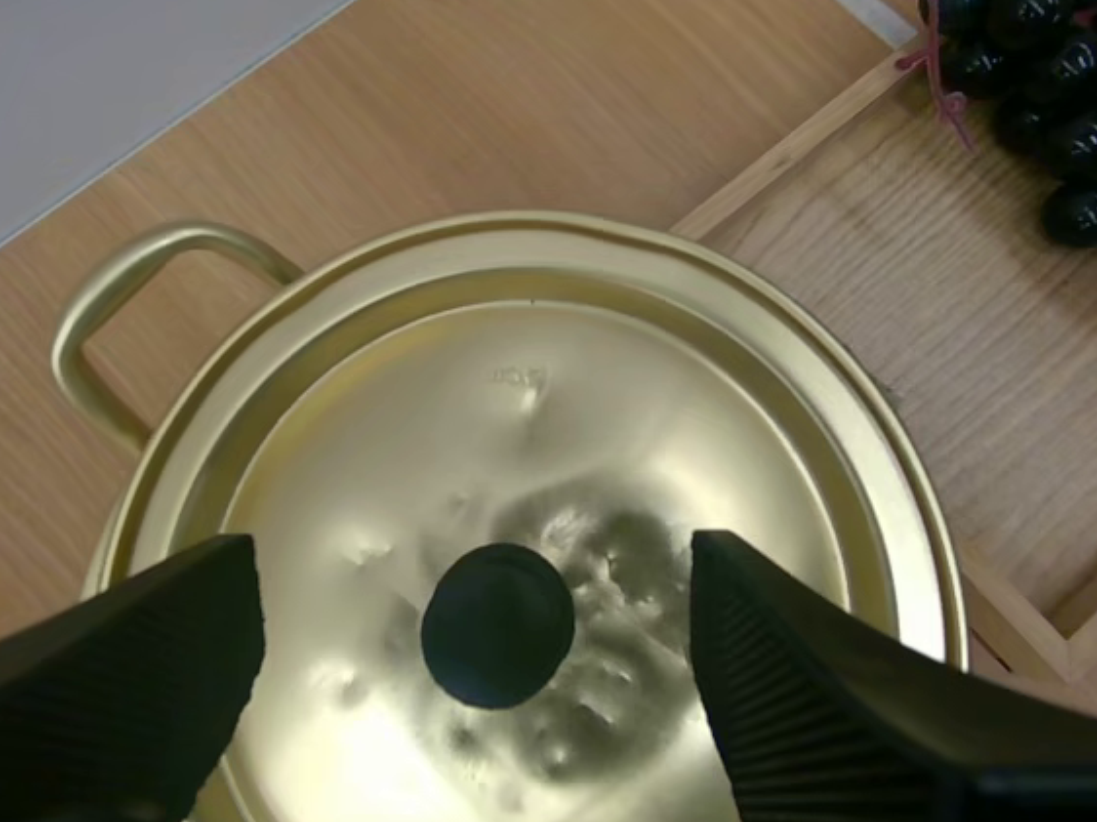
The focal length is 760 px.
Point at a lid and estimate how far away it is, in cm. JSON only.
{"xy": [582, 391], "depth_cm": 16.2}
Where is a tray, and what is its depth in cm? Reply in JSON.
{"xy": [1015, 348], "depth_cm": 22.9}
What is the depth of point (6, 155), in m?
0.259
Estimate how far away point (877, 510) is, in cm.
14.9
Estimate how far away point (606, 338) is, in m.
0.164
